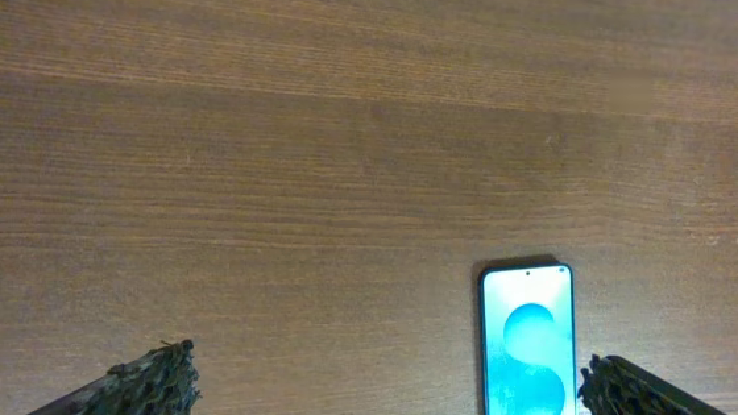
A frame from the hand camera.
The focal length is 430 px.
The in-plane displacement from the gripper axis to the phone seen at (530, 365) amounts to 100 millimeters to the right and 168 millimeters down.
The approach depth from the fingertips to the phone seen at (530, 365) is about 174 millimeters.
